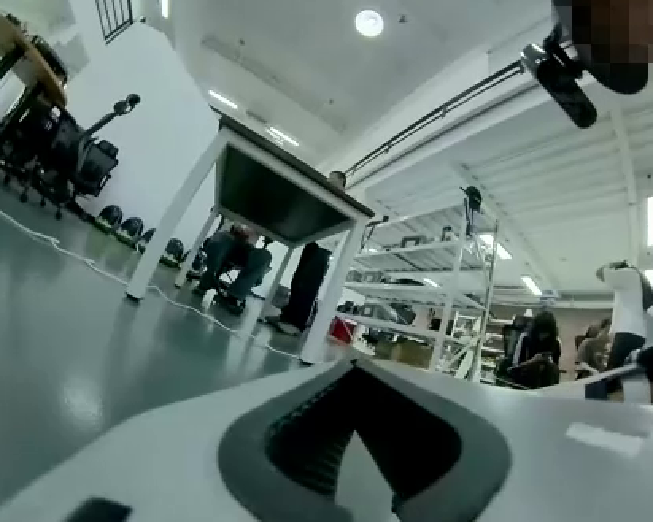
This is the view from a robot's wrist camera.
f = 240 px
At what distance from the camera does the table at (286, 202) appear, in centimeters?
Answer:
About 127.2 cm
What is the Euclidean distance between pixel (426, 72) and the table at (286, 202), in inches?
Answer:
About 198.8 in
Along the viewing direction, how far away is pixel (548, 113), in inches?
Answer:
About 53.5 in
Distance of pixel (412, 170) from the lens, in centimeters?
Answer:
About 286.1 cm
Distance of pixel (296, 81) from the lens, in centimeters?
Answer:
About 532.5 cm
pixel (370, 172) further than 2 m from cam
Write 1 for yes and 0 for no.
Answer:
1
